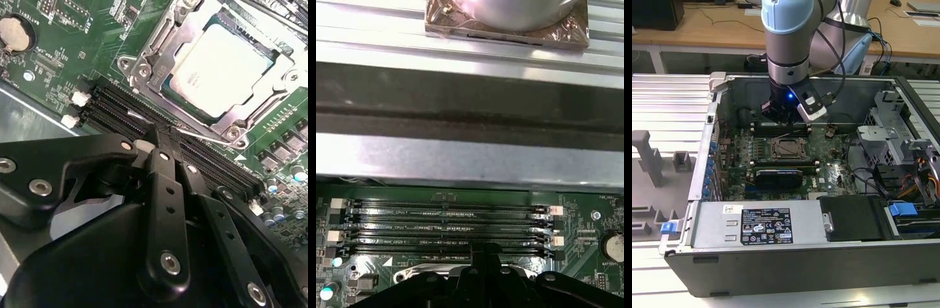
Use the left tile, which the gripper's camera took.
What is the distance between the camera and the cpu cover at column 158, row 45?
1: 546 mm
2: 141 mm
3: 222 mm
4: 348 mm
2
What depth would a depth sensor at the camera report for the point at column 36, row 133?
1: 94 mm
2: 178 mm
2
The cpu cover at column 158, row 45 is how far from the point at column 179, row 117?
1: 100 mm
2: 200 mm
3: 401 mm
4: 50 mm
4
Pick the farther one: the point at column 52, row 17 or the point at column 282, row 143.
1: the point at column 52, row 17
2: the point at column 282, row 143
2
Which lies at the greater depth: the point at column 287, row 294 or the point at column 162, row 72?
1: the point at column 162, row 72
2: the point at column 287, row 294
1
